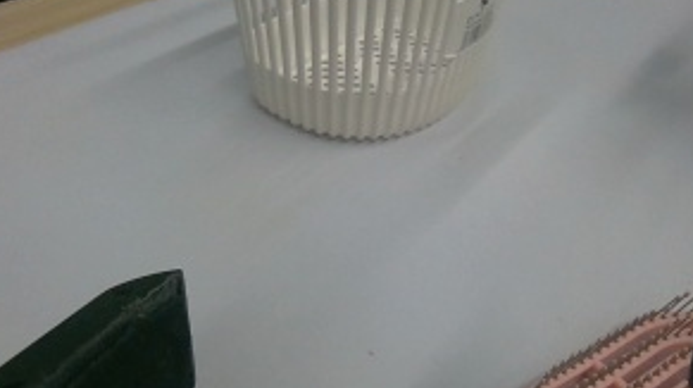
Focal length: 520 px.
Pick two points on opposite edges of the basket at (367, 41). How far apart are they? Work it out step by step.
Actual span ≈ 12.2 cm
Edges: (246, 54), (482, 54)
Apparent span = 482 - 246 = 236 px
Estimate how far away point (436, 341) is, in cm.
20.8
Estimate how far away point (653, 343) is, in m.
0.205
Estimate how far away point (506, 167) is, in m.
0.281
